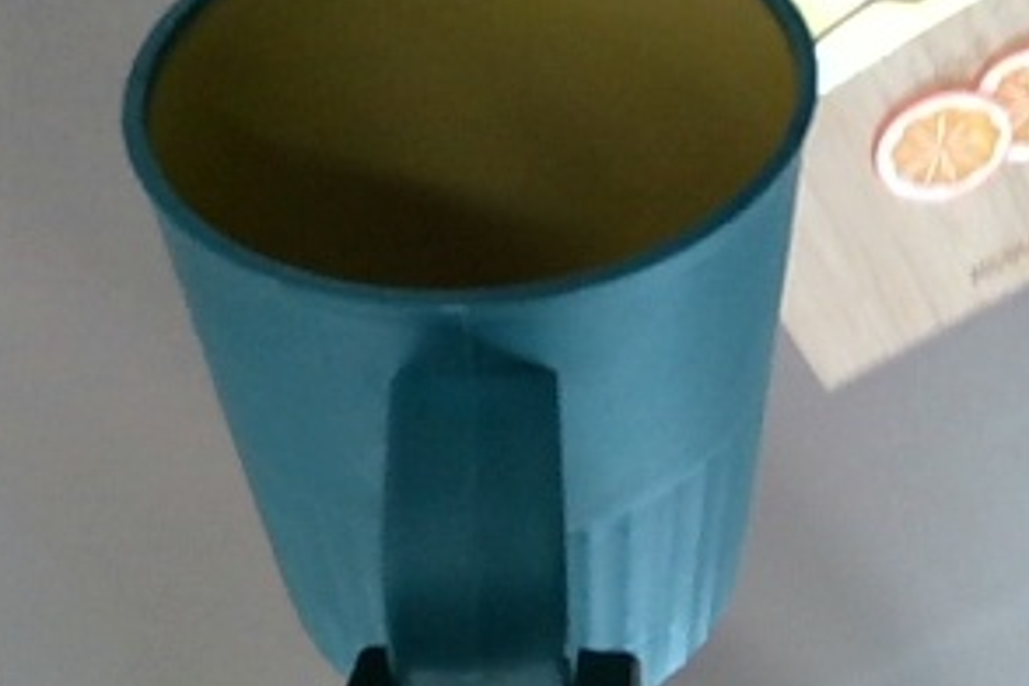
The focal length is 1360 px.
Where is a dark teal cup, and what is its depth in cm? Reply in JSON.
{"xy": [470, 138], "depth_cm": 20.8}
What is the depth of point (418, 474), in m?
0.130
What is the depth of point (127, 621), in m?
0.686
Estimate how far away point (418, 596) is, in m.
0.130
